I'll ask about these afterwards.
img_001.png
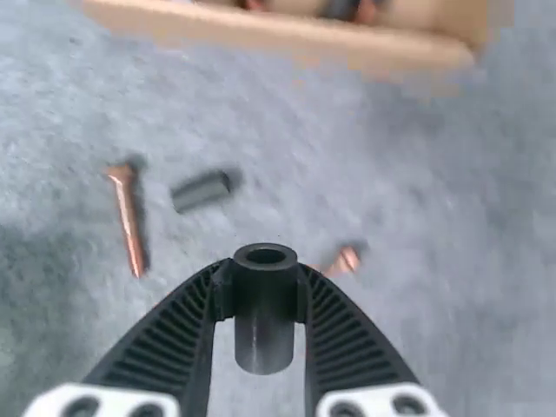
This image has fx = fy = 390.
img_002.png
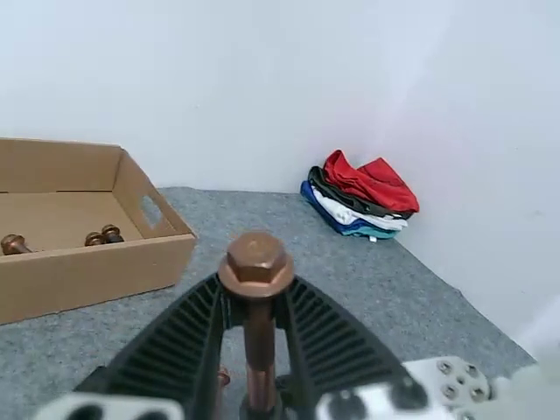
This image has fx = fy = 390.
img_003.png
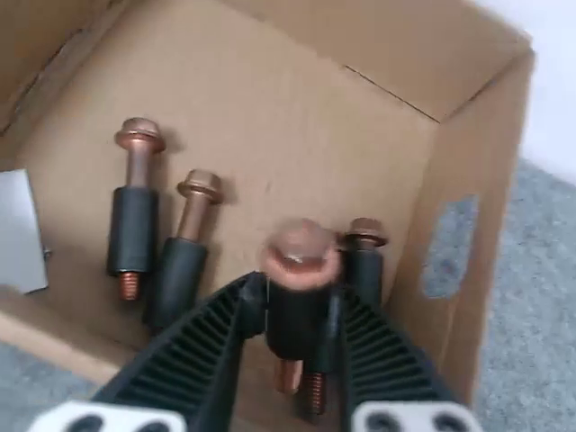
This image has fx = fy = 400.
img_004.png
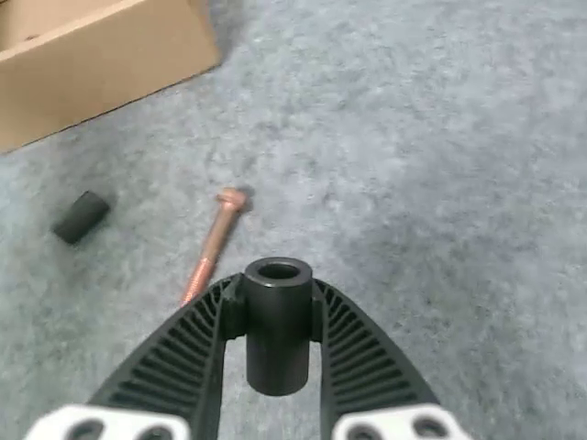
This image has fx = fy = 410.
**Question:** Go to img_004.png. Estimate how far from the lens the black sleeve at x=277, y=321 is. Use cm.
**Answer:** roughly 11.4 centimeters

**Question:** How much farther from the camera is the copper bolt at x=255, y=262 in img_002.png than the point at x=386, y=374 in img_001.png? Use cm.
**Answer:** 3.2 centimeters

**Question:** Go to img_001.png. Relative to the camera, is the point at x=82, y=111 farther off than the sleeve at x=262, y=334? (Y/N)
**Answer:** Y

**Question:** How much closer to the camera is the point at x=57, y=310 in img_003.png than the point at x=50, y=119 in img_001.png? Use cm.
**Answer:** 9.1 centimeters

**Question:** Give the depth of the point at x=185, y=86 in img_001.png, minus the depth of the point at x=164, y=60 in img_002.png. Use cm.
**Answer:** -25.5 centimeters

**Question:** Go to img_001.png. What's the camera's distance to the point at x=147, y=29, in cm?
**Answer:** roughly 21.6 centimeters

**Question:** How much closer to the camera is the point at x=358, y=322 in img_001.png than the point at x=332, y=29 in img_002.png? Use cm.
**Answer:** 51.4 centimeters

